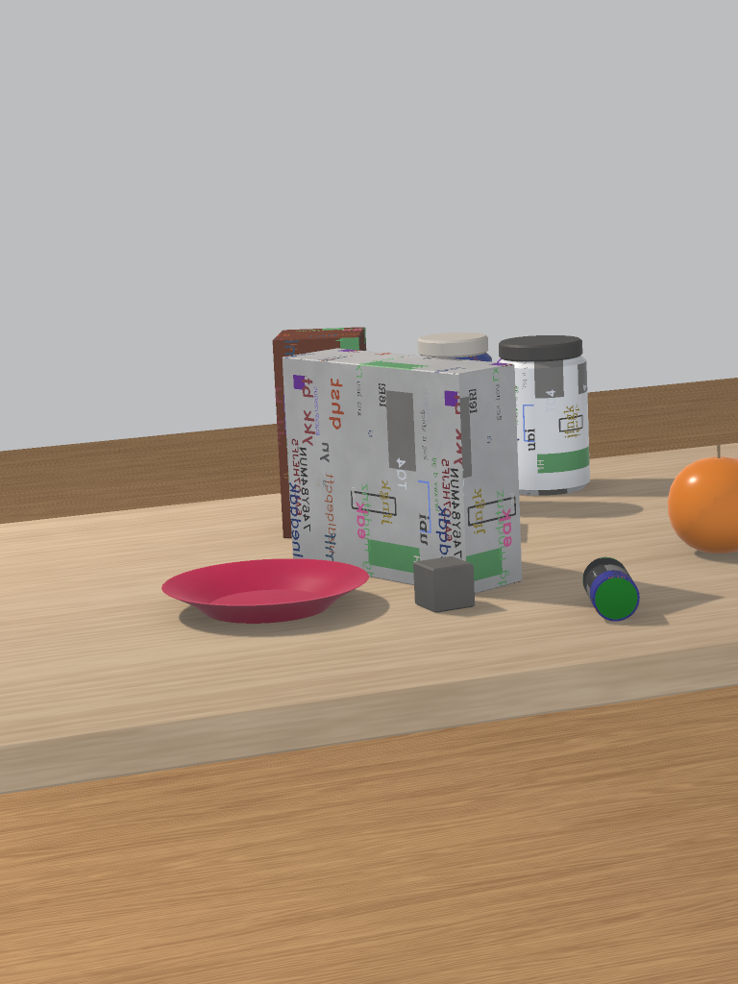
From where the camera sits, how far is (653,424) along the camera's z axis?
623.7cm

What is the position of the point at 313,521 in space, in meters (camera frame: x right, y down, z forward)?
(-0.044, 0.023, 1.819)

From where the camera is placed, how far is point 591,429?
20.365 ft

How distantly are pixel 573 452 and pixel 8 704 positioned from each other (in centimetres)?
75.0

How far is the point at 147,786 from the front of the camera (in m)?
3.29

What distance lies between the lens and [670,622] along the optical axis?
159.7 cm

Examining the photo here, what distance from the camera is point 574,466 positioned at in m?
2.07

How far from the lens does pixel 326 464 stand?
5.896 feet

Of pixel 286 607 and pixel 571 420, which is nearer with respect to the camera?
pixel 286 607

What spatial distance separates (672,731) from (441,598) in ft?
6.07

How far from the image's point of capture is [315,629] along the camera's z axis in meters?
1.62

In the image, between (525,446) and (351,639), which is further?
(525,446)

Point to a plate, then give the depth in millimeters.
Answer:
[265, 588], 1737 millimeters

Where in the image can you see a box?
(404, 462)

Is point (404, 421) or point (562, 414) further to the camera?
point (562, 414)

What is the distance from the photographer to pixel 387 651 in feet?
5.10

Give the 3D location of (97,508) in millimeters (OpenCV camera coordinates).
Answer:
(-638, 40, 5406)

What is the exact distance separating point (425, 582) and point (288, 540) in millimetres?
290

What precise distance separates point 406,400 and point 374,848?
1382 millimetres
